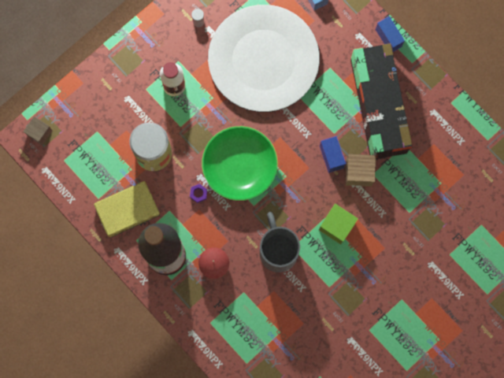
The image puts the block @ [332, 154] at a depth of 2.05m.
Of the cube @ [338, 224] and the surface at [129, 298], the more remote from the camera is the surface at [129, 298].
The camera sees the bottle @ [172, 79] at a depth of 2.03m.
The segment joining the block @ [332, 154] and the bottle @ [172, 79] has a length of 0.35m.
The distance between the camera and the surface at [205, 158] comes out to 2.07m.
